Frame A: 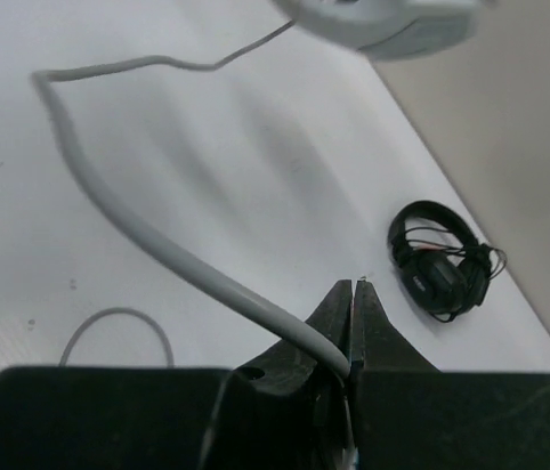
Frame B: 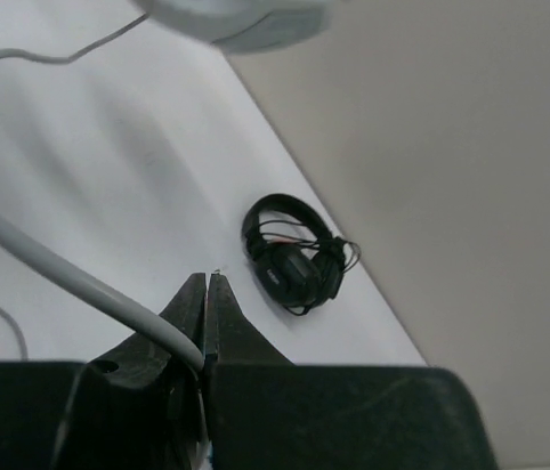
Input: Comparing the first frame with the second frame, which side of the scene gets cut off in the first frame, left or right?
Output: Right.
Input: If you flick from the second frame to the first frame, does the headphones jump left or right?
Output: Right.
